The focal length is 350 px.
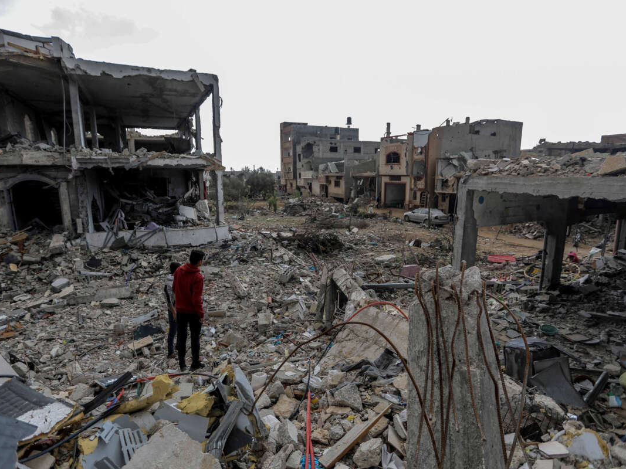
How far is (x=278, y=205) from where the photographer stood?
110 feet

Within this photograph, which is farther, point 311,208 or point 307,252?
point 311,208

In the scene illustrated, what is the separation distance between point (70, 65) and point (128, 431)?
14.2 m

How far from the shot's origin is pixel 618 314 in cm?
804

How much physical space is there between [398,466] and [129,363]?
4978 millimetres

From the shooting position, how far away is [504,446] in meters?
2.12

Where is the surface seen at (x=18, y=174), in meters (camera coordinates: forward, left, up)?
(12.62, 10.89, 2.22)

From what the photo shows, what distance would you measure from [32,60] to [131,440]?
14.7 metres

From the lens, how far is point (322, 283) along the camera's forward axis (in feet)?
24.7

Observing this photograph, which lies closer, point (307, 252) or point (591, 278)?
point (591, 278)

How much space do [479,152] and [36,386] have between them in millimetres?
28974

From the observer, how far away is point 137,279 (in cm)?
1076

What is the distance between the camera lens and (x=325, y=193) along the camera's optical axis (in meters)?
39.9

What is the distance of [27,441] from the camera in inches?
109

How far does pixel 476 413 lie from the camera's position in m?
2.05

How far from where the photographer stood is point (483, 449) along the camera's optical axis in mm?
2104

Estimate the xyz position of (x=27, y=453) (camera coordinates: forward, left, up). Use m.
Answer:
(2.85, 2.38, -1.83)

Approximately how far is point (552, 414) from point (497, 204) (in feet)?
18.2

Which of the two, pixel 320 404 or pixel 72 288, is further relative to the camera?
pixel 72 288

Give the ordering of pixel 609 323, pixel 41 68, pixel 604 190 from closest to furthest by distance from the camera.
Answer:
pixel 604 190 < pixel 609 323 < pixel 41 68

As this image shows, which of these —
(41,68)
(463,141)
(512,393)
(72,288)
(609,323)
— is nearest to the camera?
(512,393)

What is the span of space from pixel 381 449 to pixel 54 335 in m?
7.17

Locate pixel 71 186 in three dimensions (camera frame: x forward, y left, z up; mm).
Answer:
(13273, 9374, 1878)
